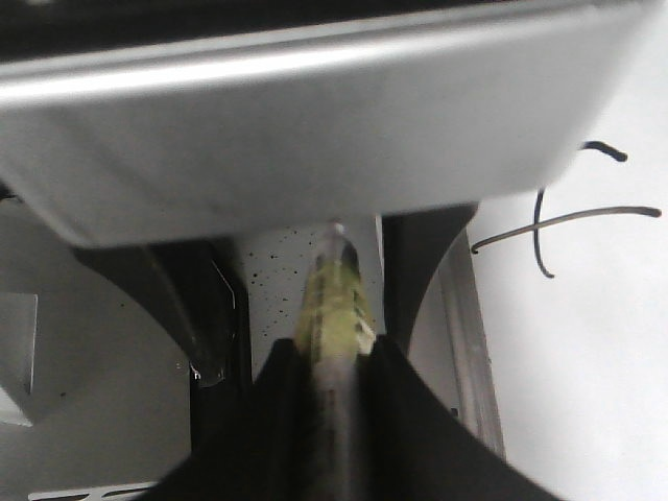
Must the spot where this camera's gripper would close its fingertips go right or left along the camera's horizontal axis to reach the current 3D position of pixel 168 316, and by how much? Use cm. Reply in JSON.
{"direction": "left", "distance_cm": 4.7}

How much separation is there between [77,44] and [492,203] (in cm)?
25.3

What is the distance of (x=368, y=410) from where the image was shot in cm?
9.3

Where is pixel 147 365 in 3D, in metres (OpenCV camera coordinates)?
(-0.258, 0.171, 0.698)

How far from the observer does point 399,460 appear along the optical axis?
7.2 cm

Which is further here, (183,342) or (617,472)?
(617,472)

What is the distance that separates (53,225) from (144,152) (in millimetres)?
25

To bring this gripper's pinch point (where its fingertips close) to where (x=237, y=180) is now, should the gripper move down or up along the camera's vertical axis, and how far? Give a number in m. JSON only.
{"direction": "up", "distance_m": 0.040}

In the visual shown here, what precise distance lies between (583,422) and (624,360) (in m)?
0.034

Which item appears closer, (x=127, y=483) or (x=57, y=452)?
(x=57, y=452)

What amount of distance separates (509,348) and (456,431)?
0.656ft

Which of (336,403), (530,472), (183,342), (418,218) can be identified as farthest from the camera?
(530,472)

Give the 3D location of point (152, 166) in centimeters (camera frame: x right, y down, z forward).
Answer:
(-2.3, -0.9, 6.4)

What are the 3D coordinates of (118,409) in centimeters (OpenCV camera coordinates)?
(-25.8, 20.0, 60.6)

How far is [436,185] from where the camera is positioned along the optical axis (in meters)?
0.073

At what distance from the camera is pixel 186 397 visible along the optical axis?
30.95 inches

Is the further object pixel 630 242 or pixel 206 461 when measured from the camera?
pixel 630 242

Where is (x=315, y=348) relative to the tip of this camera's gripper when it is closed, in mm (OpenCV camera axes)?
(-5, -10, -15)

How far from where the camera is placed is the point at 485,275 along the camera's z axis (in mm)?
278

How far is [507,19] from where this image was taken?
4.9 cm

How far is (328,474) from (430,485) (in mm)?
22

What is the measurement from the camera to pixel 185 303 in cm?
14.1

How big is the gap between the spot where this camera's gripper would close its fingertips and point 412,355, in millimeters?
171

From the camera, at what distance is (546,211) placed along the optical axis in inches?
10.24

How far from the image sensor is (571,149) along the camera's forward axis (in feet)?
0.228

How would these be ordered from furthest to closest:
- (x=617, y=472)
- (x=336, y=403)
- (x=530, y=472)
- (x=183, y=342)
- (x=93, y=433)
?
(x=93, y=433) → (x=530, y=472) → (x=617, y=472) → (x=183, y=342) → (x=336, y=403)

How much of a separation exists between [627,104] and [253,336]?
36.93 inches
